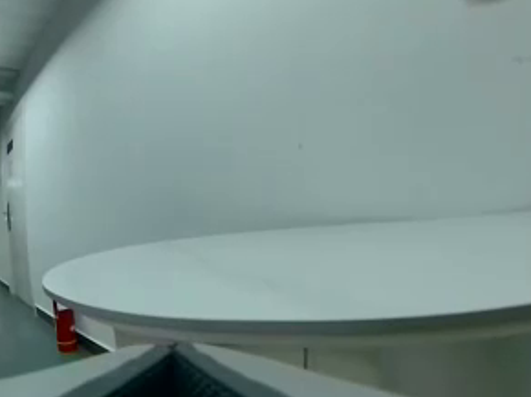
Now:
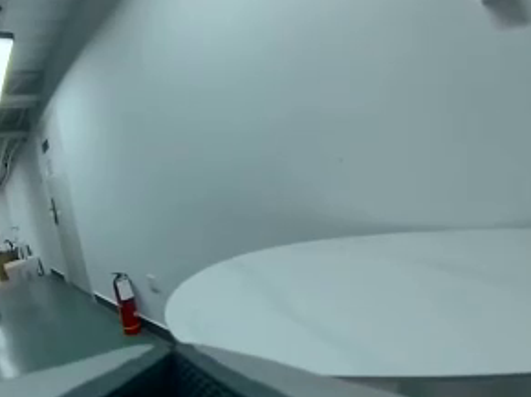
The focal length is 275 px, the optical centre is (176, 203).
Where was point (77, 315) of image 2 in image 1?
[18, 328]
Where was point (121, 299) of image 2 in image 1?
[58, 312]
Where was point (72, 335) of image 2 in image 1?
[3, 347]
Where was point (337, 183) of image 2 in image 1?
[297, 172]
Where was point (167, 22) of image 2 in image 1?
[141, 17]
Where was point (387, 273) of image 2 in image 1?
[356, 242]
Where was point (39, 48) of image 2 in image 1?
[18, 45]
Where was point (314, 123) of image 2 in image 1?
[274, 107]
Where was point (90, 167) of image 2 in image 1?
[48, 167]
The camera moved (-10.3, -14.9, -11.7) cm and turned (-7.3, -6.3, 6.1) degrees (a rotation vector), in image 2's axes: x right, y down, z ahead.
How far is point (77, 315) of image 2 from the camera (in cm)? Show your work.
Same point in image 1: (18, 328)
Lens distortion: too large to triangulate
Depth by eye: about 246.4 cm
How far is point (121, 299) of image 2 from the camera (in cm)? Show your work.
Same point in image 1: (58, 312)
Lens distortion: too large to triangulate
Depth by eye: about 183.0 cm
